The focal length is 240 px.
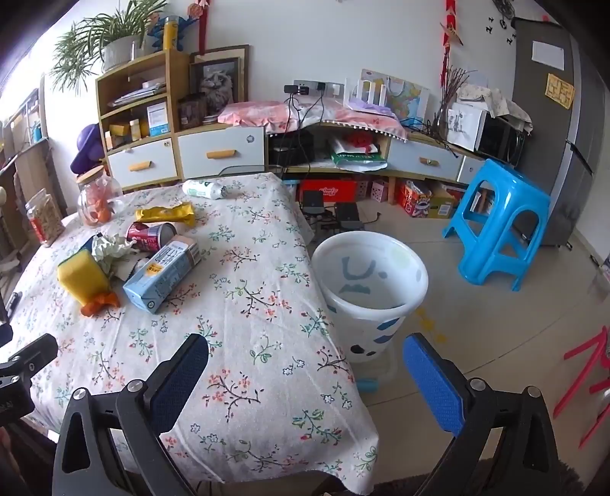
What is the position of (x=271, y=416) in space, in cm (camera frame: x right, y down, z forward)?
(-3.1, 13.0, 17.6)

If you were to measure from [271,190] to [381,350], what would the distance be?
1.339ft

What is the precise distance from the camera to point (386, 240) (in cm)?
41.1

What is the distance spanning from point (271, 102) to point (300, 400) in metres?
1.169

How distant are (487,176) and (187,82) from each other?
1386 millimetres

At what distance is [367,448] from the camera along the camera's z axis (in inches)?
6.77

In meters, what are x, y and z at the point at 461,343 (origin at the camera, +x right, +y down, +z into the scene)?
(0.479, 0.231, 0.585)

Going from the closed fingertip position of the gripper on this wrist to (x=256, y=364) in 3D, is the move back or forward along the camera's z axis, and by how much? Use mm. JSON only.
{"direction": "forward", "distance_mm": 87}

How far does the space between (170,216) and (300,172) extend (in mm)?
718

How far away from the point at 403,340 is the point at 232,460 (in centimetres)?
56.3

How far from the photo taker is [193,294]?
11.07 inches

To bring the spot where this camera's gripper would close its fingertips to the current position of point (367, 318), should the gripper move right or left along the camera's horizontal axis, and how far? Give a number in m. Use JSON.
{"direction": "right", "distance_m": 0.078}

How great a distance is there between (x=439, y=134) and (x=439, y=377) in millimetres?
1521

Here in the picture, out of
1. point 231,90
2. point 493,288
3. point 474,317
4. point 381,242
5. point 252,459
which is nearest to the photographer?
point 252,459

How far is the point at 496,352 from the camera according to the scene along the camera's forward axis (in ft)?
1.797

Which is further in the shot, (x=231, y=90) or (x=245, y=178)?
(x=231, y=90)

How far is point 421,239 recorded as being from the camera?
3.203 ft

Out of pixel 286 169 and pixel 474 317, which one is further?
pixel 286 169

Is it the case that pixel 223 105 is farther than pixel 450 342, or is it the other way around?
pixel 223 105

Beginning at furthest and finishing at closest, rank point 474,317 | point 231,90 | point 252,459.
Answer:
point 231,90 → point 474,317 → point 252,459

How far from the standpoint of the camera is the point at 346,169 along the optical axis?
96.4cm

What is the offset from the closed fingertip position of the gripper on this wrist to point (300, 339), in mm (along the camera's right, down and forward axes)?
(-7, 38, 112)

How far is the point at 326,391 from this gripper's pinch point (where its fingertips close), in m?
0.105

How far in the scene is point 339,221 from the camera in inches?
32.79

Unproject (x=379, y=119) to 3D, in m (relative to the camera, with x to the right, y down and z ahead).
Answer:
(0.336, -0.680, 0.880)

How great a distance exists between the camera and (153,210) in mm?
371

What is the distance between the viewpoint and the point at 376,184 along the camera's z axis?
1.163 metres
